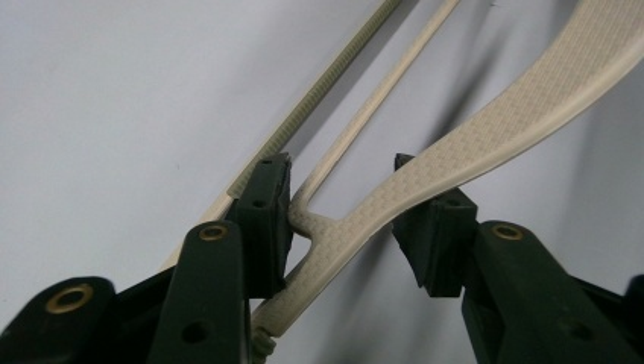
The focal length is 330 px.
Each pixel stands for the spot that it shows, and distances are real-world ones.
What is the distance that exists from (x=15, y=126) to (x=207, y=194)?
135 millimetres

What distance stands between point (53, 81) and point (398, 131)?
211 millimetres

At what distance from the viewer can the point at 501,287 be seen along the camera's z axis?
0.06 meters

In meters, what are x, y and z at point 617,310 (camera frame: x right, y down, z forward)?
(0.056, 0.024, 0.062)

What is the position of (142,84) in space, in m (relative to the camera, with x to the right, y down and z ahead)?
(-0.105, -0.057, 0.191)

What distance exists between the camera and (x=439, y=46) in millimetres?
176

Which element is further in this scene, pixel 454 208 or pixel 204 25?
pixel 204 25

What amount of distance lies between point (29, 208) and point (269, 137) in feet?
0.41

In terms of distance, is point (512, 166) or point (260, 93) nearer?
point (512, 166)

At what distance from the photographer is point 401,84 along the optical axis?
16.8 centimetres

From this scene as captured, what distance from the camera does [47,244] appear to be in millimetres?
153

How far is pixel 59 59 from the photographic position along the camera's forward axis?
8.29 inches

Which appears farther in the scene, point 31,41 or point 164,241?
point 31,41

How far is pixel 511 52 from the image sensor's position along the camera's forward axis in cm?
16.8

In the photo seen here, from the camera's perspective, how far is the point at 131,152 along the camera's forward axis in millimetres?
170

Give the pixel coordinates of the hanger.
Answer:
(471, 129)

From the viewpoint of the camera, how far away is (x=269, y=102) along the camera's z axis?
0.17 m

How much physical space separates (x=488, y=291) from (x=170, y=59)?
20.3cm
